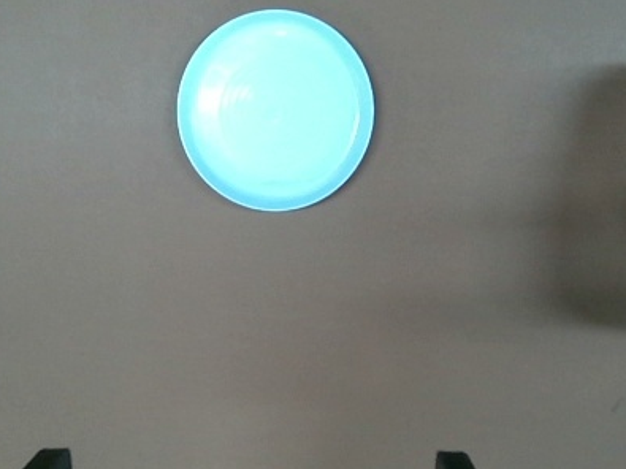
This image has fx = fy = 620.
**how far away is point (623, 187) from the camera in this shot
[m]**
Maybe 0.605 m.

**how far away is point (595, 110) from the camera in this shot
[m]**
Maybe 0.594 m.

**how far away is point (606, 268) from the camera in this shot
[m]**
Maybe 0.617 m.

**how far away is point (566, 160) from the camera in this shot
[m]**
Maybe 0.602 m.

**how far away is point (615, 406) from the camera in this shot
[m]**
Maybe 0.640 m.

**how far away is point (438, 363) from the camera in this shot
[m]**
Maybe 0.635 m.

